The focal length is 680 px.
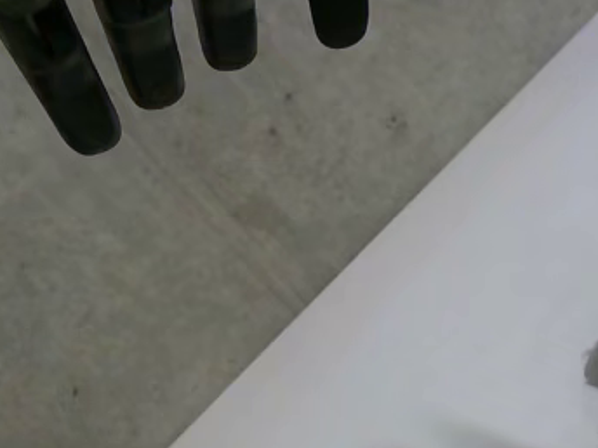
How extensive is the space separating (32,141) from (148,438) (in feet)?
0.953

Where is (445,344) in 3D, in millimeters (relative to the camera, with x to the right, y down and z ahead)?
(90, 74, 409)

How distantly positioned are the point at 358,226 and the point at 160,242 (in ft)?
0.673

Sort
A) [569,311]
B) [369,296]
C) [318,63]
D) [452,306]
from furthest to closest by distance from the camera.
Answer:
[318,63] → [369,296] → [452,306] → [569,311]

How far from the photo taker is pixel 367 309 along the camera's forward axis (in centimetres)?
56.3

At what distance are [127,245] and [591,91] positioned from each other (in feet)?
1.460

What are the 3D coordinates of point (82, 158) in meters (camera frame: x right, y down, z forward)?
(-0.194, -0.057, 0.645)

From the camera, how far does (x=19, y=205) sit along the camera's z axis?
0.626m

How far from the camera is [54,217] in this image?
63.4 cm

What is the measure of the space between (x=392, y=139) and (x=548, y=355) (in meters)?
0.448

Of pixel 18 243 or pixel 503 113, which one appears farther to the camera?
pixel 503 113

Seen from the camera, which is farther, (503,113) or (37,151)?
(503,113)

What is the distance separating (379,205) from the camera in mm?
736

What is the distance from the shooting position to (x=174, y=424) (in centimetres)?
65.6

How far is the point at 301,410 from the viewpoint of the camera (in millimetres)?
487

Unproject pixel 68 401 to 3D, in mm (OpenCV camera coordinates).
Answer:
(-210, 164, 628)

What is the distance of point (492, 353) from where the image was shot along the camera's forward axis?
361 mm

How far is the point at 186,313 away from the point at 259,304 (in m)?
0.073

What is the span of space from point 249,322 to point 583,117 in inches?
14.31

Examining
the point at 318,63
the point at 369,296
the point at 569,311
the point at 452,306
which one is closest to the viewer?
the point at 569,311

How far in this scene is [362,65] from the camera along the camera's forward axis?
73.8cm

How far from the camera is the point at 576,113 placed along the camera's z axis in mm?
583

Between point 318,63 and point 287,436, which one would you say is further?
point 318,63
